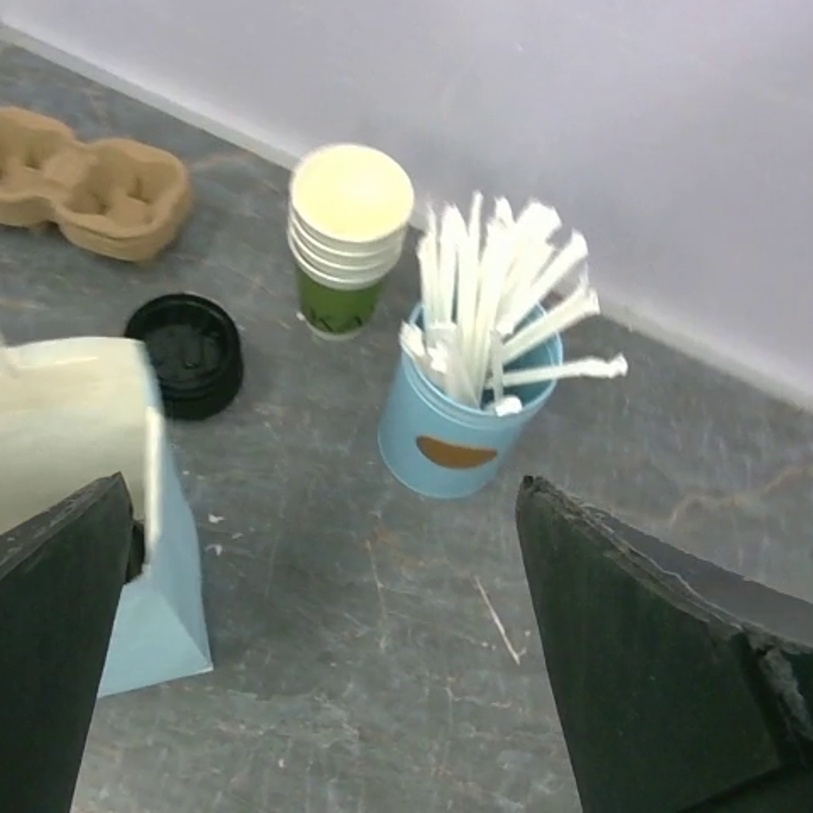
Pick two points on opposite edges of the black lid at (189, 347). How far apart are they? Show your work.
Physical span ≈ 10.1 cm
Edge pixels: (162, 296), (221, 408)
Span in pixels = √((221 - 162)² + (408 - 296)²) = 127 px
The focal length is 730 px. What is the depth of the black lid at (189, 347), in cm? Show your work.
Depth = focal length × physical span / span in pixels = 730 × 10.1 / 127 = 58.1 cm
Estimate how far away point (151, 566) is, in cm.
29.6
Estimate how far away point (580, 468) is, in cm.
62.0
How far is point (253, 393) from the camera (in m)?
0.631
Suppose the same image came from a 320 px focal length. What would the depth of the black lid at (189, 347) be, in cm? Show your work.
Depth = focal length × physical span / span in pixels = 320 × 10.1 / 127 = 25.4 cm
